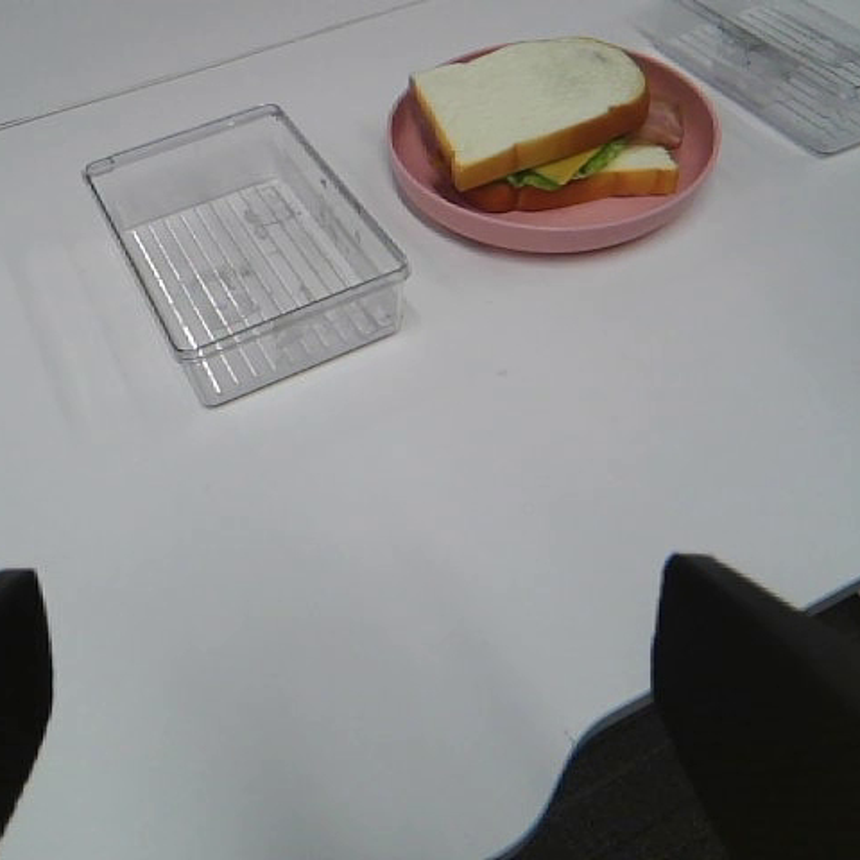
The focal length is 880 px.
Give me the width of the bread seen at (522, 106), please. -> About 5.2 inches.
